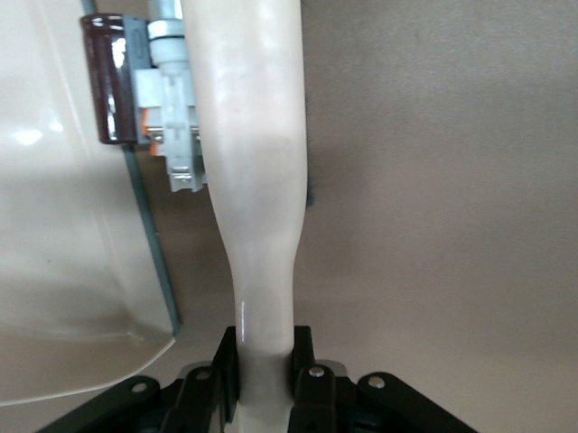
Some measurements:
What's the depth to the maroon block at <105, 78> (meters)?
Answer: 0.140
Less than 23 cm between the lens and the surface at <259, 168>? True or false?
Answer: True.
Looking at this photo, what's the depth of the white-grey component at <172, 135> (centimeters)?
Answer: 13.8
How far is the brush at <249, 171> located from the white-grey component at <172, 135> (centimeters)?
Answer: 3.7
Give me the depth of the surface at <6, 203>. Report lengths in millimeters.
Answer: 190
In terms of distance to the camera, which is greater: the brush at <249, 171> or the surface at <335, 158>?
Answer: surface at <335, 158>
